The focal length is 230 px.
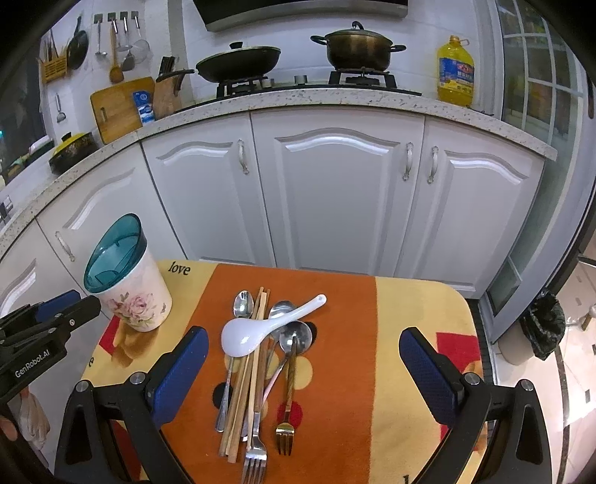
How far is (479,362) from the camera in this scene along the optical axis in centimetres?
21.4

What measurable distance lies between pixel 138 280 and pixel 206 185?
543 millimetres

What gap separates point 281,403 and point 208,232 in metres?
0.77

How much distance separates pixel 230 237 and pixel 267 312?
60.3cm

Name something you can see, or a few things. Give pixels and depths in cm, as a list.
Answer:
- teal-rimmed floral ceramic holder (129, 289): 22.9 cm
- glossy white ceramic spoon (261, 328): 27.1 cm

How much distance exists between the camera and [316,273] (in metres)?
0.35

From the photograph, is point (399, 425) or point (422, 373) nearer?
point (422, 373)

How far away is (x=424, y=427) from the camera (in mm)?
175

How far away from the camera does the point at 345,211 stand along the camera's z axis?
26.00 inches

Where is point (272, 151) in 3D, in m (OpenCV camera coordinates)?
(-0.076, -0.308, 0.571)

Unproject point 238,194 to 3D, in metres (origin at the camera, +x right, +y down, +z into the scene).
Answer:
(-0.197, -0.223, 0.695)

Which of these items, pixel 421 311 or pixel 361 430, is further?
pixel 421 311

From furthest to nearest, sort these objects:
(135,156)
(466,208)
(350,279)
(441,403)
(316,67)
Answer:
(316,67), (135,156), (466,208), (350,279), (441,403)

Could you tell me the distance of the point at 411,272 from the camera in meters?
0.77

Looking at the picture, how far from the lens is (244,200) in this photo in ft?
2.32

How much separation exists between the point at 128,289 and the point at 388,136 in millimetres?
604

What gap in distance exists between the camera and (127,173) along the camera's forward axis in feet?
1.90

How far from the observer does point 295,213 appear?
704mm
